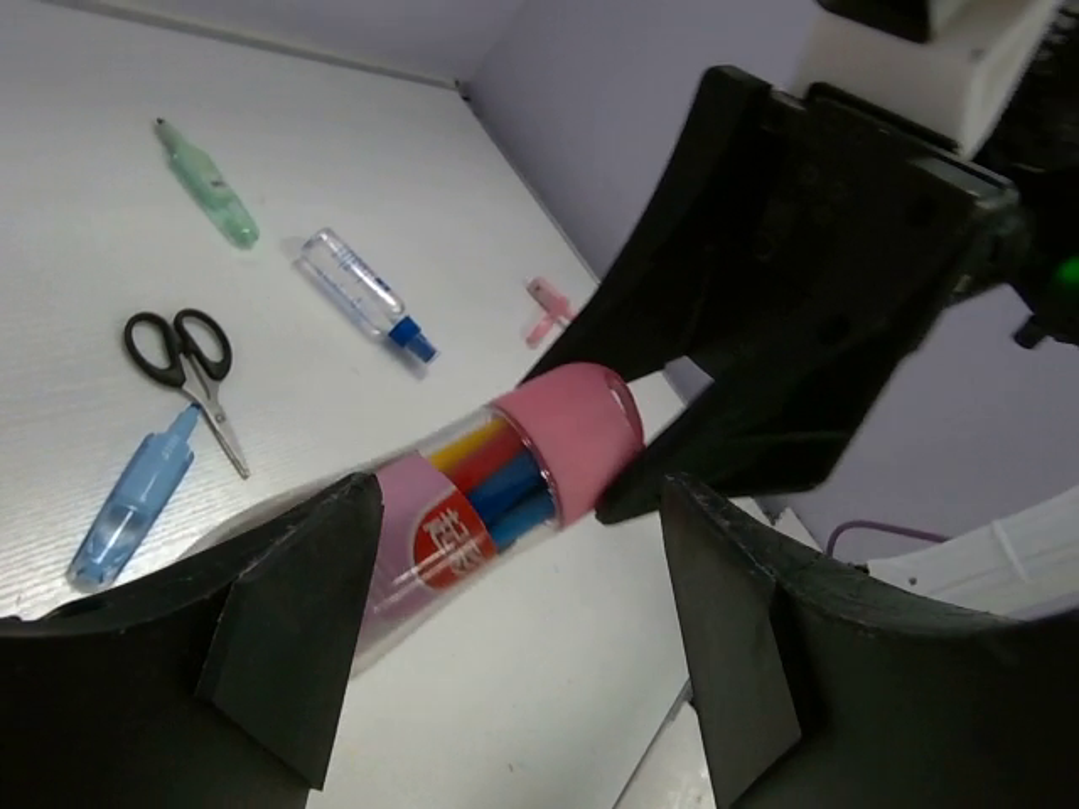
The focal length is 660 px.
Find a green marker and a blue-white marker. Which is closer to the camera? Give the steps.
Green marker: at (211, 184), depth ~ 47.3 cm
Blue-white marker: at (134, 508), depth ~ 32.2 cm
Comparison: 32.2 < 47.3
Closer to the camera: blue-white marker
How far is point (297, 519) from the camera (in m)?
0.110
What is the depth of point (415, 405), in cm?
50.7
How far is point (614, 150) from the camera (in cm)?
84.1
